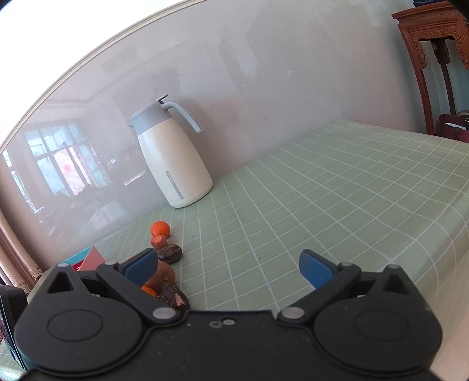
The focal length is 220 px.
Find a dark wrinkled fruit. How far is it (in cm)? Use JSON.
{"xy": [170, 254], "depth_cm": 31.7}
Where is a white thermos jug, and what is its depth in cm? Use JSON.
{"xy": [175, 163], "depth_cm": 48.6}
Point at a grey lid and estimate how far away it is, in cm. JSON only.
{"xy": [152, 114], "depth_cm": 45.2}
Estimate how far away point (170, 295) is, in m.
0.216
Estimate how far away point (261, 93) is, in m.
0.569
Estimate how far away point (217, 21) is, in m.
0.478
